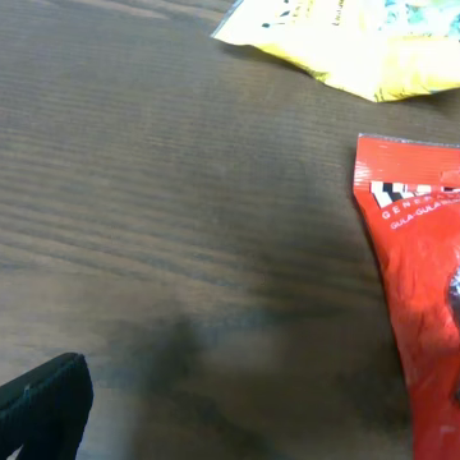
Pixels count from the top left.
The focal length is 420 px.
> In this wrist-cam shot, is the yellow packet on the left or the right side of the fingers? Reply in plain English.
Measured against the claw, the yellow packet lies right.
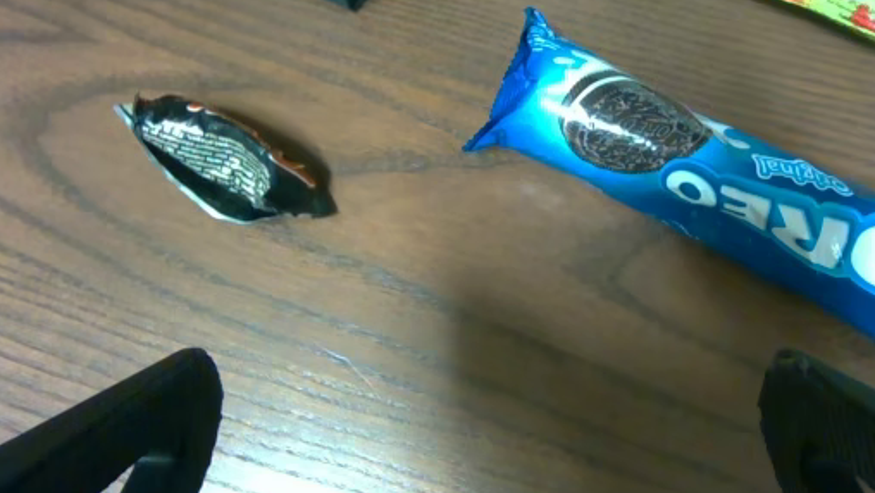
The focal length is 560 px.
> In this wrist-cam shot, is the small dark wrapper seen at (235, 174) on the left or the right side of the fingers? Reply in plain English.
Measured against the claw, the small dark wrapper seen at (235, 174) lies left.
